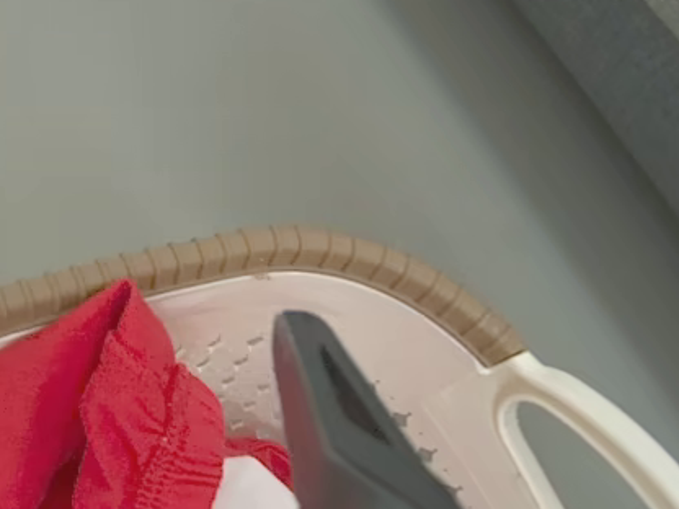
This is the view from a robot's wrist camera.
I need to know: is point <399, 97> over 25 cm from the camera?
Yes
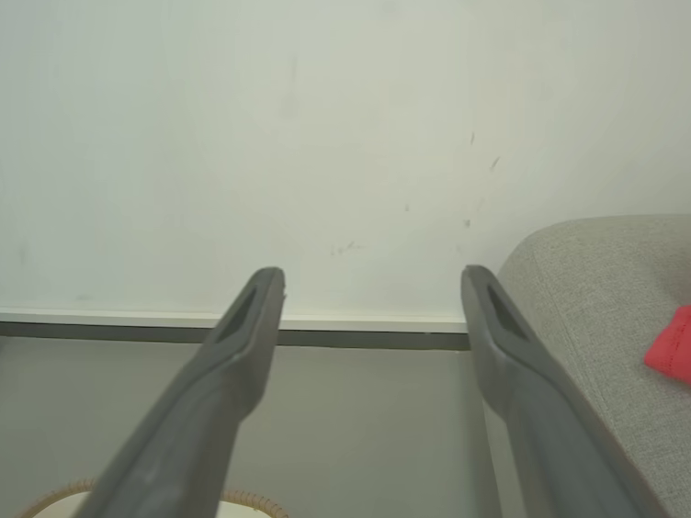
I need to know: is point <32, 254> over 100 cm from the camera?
No
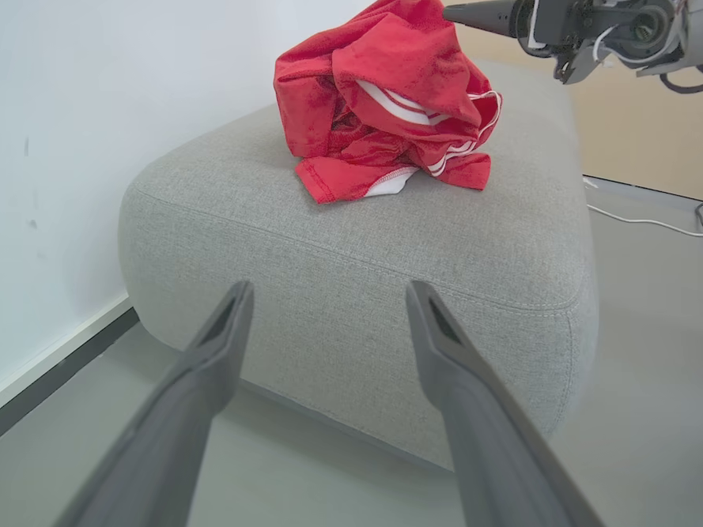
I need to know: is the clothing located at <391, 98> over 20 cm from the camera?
Yes
